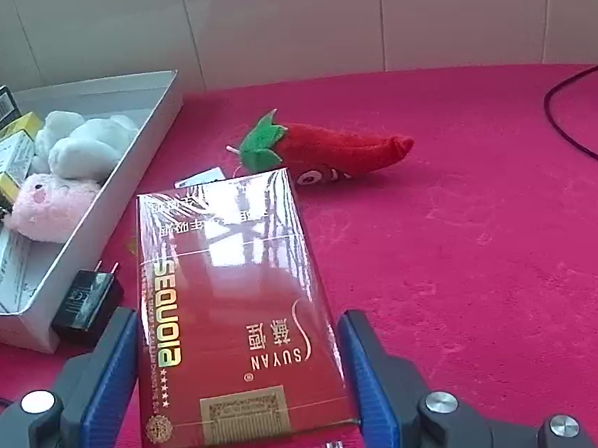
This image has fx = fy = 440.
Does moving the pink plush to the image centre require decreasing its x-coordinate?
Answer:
no
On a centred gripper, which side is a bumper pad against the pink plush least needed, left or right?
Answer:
right
